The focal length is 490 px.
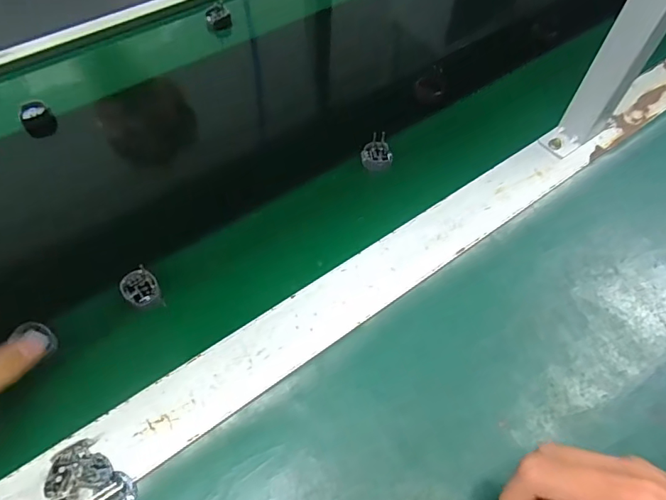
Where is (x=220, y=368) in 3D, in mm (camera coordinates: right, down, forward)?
(-79, 84, 343)

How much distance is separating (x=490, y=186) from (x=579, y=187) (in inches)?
3.18

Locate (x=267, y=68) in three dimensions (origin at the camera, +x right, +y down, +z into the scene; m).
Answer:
(-0.125, -0.345, 0.929)

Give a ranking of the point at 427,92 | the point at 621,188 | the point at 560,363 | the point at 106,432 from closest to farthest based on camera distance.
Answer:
the point at 106,432, the point at 560,363, the point at 621,188, the point at 427,92

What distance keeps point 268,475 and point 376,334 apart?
0.121 m

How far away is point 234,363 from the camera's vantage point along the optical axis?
1.133ft

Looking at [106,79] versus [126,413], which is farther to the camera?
[106,79]

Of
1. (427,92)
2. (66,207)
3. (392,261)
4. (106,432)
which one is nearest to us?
(106,432)

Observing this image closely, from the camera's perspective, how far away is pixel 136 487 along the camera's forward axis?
11.84 inches

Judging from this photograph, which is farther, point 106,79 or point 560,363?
point 106,79

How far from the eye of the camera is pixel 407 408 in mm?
333

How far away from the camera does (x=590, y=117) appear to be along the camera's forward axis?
457mm

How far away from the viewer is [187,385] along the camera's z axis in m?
0.336

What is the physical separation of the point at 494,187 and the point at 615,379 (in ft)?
0.617

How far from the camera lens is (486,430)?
32.6cm

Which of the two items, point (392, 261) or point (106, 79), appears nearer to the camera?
point (392, 261)

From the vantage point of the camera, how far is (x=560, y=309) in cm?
37.6

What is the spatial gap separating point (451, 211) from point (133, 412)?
294 mm

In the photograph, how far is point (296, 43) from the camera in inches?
32.19

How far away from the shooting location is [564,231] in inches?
16.59

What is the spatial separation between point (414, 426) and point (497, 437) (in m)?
0.055

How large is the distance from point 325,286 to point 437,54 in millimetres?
861

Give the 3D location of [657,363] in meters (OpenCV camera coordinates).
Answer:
(0.236, 0.083, 0.355)
